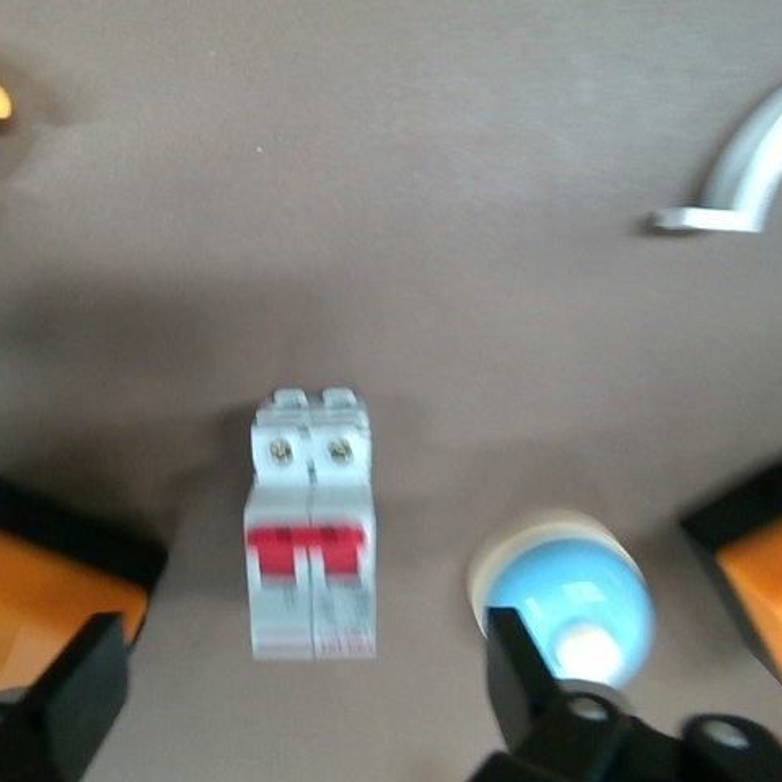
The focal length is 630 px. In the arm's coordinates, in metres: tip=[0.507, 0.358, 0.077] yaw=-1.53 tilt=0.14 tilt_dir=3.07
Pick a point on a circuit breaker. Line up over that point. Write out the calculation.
Circuit breaker: at (311, 527)
Going straight down, the gripper lands at: (309, 595)
Gap right in the picture ~ 0.001 m
Gap up in the picture ~ 0.021 m
Picture right, in the arm's axes = (cos(yaw), sin(yaw)) = (cos(-1.53), sin(-1.53)) = (0.041, -0.999)
Picture up, in the arm's axes = (-sin(yaw), cos(yaw)) = (0.999, 0.041)
Move = gap right * picture right + gap up * picture up = 0.001 * (0.041, -0.999) + 0.021 * (0.999, 0.041) = (0.021, 0.000) m
New position = tip + move = (0.507, 0.358) + (0.021, 0.000) = (0.528, 0.358) m
Distance to move = sqrt(0.021**2 + 0.000**2) = 0.021 m
Lined up already (within 0.02 m)? 0.021 >= 0.02, so no
